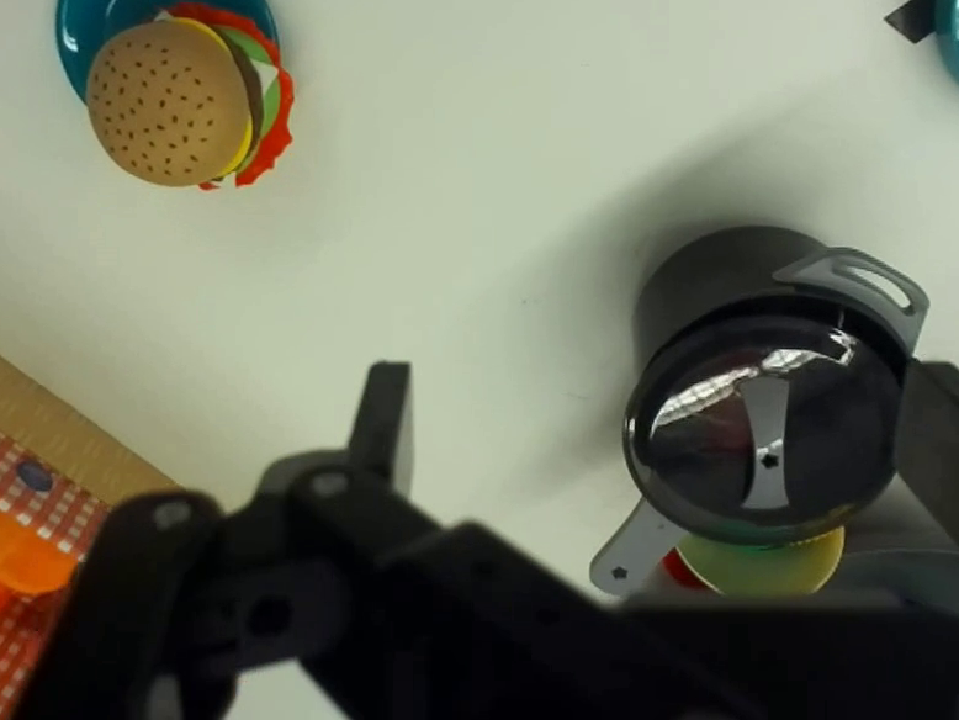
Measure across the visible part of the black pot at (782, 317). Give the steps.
Physical size ≈ 14.1 cm
Edge pixels: (742, 544), (793, 232)
Size in pixels = √((793 − 742)² + (544 − 232)²) = 316 px
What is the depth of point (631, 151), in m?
0.419
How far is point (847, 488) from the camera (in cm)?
38.2
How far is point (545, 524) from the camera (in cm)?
51.2
